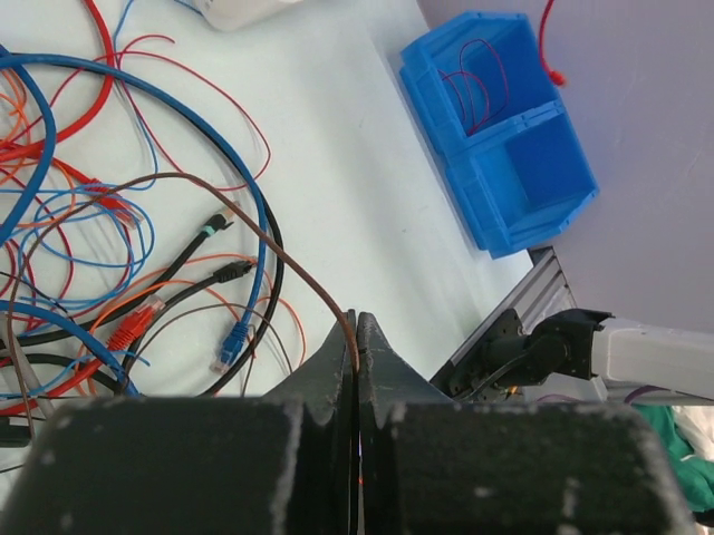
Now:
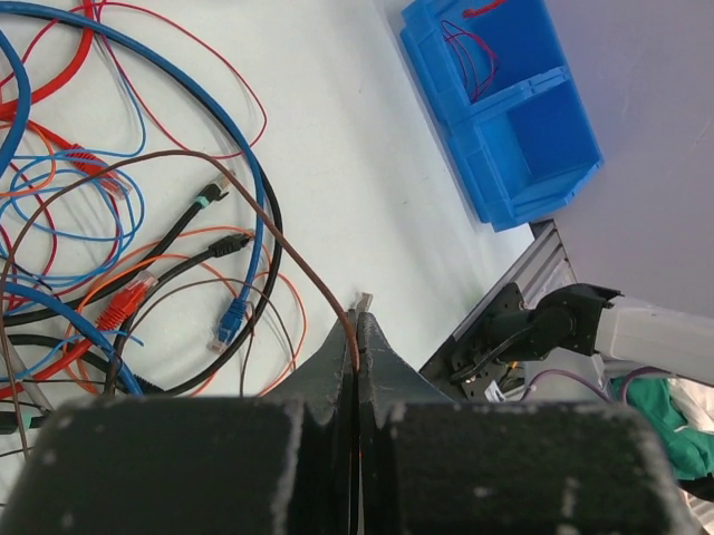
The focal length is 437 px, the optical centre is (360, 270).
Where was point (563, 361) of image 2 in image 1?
[563, 386]
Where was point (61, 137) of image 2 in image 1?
[82, 173]
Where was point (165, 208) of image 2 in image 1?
[174, 237]
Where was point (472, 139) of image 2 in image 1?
[468, 170]
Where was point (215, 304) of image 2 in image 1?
[219, 328]
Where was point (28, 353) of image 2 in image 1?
[43, 372]
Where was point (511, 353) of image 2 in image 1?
[509, 379]
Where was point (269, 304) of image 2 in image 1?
[270, 328]
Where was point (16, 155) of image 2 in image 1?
[40, 189]
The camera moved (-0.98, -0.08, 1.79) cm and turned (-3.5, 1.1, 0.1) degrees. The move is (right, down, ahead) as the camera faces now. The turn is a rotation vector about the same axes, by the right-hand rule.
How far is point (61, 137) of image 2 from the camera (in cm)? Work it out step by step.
Match in image 1: (82, 173)
Lens distortion: small
Corrected for the turn = (82, 173) rotated by (3.5, -1.1, -0.1) degrees = (65, 144)
Shift in y = 144 - 137 = 7 px, too small to triangulate
Depth ≈ 28.1 cm
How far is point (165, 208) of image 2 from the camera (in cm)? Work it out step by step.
Match in image 1: (174, 237)
Lens distortion: small
Corrected for the turn = (174, 237) rotated by (3.5, -1.1, -0.1) degrees = (163, 210)
Shift in x = 163 - 165 = -2 px, too small to triangulate
Depth ≈ 31.9 cm
